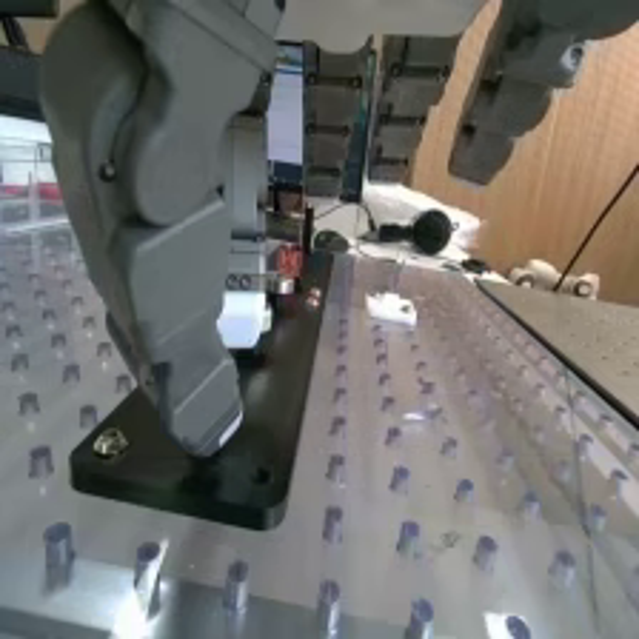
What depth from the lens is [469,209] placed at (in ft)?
8.22

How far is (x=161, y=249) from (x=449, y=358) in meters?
0.23

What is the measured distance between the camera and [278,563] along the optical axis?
0.11m

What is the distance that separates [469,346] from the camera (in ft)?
0.94

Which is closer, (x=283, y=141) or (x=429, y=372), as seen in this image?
(x=429, y=372)

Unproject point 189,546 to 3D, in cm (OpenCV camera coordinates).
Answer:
(-3.8, 4.8, 10.9)

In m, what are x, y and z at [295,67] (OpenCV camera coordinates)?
(-0.081, -0.540, 1.111)

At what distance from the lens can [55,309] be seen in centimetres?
23.3

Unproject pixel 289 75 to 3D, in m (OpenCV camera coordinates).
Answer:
(-0.098, -0.524, 1.117)

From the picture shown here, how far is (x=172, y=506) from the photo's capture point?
117 millimetres

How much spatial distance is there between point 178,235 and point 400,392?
0.523 ft

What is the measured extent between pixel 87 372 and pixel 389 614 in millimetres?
153

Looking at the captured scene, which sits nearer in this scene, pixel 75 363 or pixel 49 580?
pixel 49 580

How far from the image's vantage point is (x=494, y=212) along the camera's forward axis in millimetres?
2516

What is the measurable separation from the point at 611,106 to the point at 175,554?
10.550 ft

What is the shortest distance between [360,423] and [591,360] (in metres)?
0.23

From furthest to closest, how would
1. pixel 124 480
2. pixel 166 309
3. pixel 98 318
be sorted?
pixel 98 318 > pixel 124 480 > pixel 166 309

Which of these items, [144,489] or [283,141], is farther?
[283,141]

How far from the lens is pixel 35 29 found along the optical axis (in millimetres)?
2218

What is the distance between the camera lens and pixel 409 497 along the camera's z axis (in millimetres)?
139

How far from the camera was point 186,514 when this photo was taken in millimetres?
117

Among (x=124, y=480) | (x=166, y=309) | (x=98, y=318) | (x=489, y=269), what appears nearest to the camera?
(x=166, y=309)

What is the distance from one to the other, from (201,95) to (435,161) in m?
2.62
